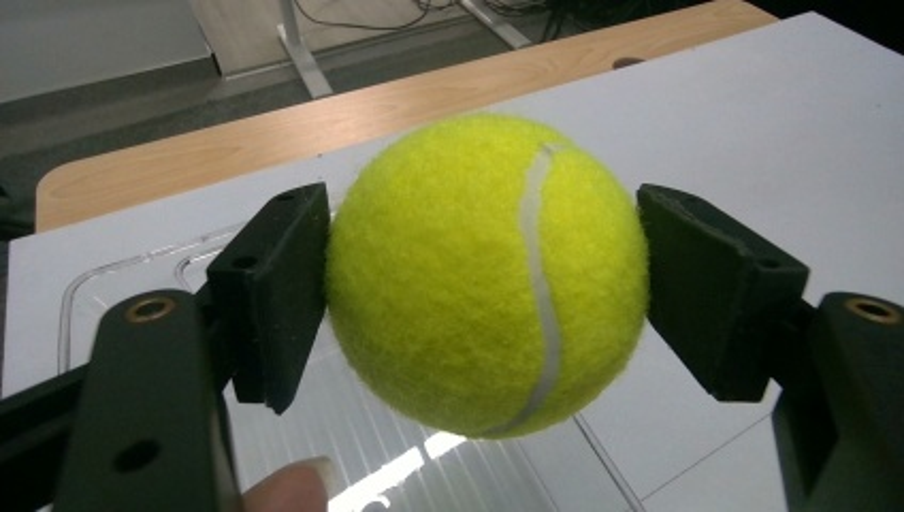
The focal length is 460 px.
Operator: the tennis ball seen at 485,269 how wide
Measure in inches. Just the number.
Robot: 2.7
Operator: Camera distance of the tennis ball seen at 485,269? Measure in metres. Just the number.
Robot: 0.081
